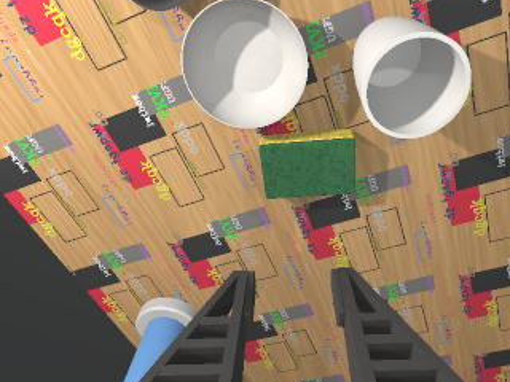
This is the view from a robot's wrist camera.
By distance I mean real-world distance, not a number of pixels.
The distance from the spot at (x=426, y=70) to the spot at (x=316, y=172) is 13.4 cm.
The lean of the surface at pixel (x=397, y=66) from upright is 90°.
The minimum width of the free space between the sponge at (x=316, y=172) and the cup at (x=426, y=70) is 4.3 cm.
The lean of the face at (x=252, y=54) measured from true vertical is 90°.
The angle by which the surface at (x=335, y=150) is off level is 1°.
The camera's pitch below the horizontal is 59°.
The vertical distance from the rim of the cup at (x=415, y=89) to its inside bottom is 10.2 cm.
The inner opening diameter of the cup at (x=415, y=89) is 6.5 cm.
